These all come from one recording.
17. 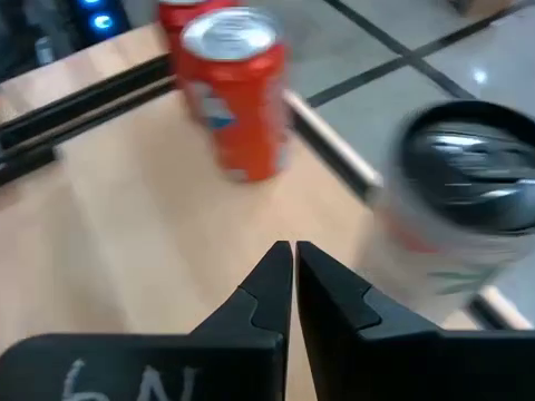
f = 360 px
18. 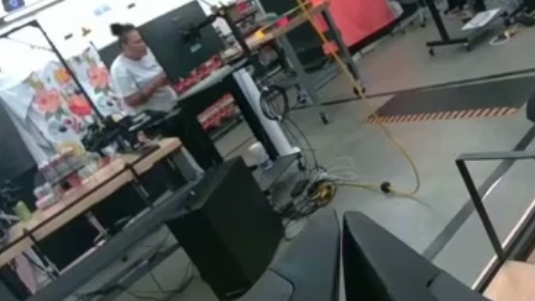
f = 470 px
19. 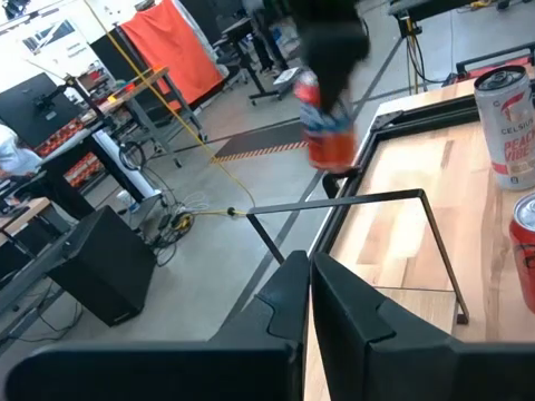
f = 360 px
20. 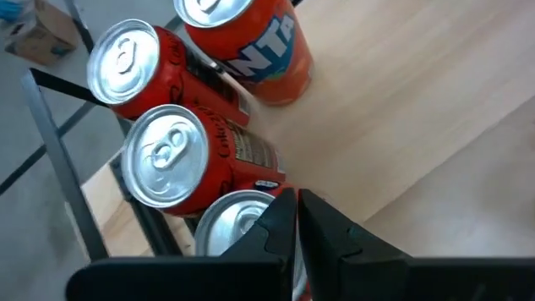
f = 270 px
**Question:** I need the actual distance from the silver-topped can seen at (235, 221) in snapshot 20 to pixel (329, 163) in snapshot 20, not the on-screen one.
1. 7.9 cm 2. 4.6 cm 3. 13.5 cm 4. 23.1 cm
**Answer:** 3

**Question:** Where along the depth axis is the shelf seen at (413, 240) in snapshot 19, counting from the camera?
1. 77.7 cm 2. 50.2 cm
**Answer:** 2

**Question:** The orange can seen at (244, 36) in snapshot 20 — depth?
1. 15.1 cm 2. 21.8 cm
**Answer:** 1

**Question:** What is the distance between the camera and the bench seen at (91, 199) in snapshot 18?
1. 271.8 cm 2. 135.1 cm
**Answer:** 1

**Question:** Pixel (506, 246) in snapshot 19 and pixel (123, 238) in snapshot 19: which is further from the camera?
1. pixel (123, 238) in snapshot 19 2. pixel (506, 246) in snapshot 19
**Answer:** 1

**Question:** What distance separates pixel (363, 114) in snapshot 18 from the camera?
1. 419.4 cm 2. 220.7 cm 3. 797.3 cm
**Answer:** 1

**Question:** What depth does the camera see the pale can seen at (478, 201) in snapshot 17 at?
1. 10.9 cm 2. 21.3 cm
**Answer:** 1

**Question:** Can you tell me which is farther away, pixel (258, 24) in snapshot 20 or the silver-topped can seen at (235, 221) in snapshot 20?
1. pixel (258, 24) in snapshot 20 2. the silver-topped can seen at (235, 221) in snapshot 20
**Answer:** 1

